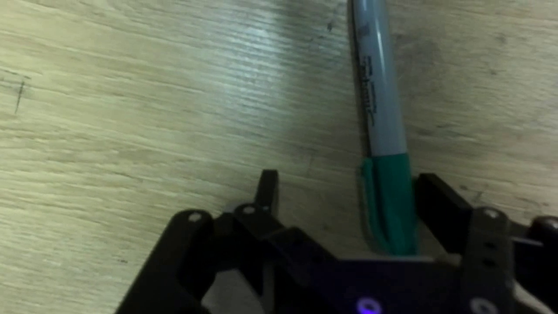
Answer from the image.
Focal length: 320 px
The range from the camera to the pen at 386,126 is 14.6 cm.
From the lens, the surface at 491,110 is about 16.2 cm away.
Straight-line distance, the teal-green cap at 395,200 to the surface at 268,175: 5.9 cm.
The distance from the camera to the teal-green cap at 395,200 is 14.6 cm.
